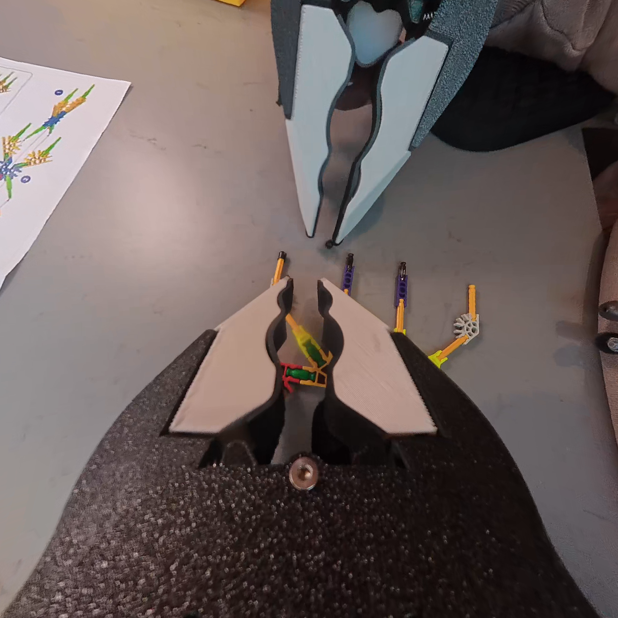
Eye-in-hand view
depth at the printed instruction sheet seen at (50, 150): 20.0 cm
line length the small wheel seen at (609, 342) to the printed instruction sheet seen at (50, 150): 39.9 cm
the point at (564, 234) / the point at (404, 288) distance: 13.5 cm
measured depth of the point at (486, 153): 21.3 cm
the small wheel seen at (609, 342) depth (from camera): 14.7 cm
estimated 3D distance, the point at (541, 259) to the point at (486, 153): 9.9 cm
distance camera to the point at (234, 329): 9.7 cm
